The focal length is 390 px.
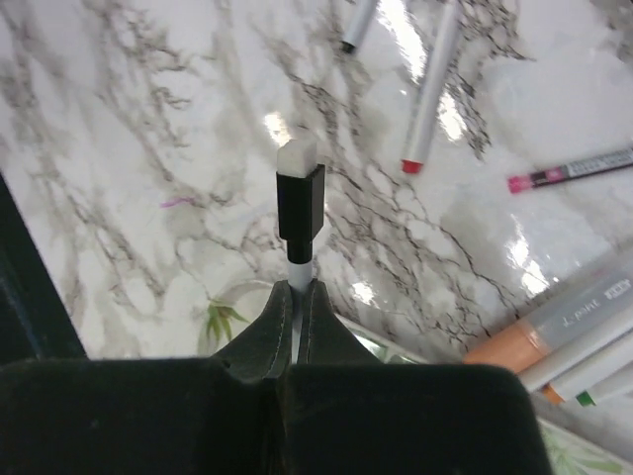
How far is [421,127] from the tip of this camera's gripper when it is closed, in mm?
131

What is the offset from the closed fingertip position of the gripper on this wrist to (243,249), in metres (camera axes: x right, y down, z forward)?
(-0.050, -0.012, 0.140)

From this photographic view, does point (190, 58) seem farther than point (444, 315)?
Yes

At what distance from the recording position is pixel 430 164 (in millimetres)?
236

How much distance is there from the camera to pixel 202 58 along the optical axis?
27.7cm

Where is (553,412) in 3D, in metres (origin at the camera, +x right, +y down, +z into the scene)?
(0.142, 0.105, 0.233)

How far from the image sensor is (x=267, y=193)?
0.903ft

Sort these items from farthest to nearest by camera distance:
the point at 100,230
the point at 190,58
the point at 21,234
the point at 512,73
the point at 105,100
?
the point at 21,234 → the point at 100,230 → the point at 105,100 → the point at 190,58 → the point at 512,73

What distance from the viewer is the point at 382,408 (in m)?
0.031

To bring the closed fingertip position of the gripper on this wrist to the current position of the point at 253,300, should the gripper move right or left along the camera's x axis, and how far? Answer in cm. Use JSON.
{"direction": "left", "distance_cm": 4.2}

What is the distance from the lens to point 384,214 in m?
0.250

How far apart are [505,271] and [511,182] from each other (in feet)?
0.173

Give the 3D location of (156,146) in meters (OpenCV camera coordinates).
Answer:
(-0.127, -0.072, 0.301)

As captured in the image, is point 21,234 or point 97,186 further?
point 21,234

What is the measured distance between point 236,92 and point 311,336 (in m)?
0.227

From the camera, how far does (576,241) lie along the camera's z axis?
0.709 ft

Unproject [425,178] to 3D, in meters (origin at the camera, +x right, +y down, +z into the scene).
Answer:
(0.065, -0.037, 0.238)

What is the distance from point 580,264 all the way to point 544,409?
0.092m

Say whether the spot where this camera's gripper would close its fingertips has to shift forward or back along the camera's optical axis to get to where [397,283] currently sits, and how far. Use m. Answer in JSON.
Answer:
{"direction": "forward", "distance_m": 0.105}

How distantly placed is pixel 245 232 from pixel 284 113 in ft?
0.291

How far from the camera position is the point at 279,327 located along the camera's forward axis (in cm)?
9.8

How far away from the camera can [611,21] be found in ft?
0.644

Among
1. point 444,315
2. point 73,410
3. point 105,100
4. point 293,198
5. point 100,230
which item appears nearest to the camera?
point 73,410

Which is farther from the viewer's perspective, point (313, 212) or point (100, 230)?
point (100, 230)

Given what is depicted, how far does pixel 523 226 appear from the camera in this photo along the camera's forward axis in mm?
224

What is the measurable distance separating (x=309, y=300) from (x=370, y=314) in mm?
150

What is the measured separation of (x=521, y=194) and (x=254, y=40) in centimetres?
19.8
